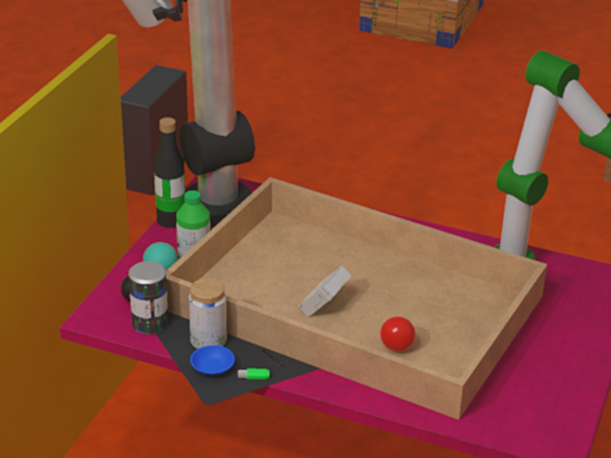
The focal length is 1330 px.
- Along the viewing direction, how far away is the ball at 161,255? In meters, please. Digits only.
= 2.51
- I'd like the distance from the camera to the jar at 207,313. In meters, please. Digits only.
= 2.31
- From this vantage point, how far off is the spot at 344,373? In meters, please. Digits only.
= 2.31
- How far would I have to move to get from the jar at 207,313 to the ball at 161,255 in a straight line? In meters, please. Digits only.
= 0.24
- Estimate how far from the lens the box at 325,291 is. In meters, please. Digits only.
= 2.40
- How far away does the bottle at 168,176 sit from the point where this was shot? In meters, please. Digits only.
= 2.62
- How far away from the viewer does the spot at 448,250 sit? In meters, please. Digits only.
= 2.57
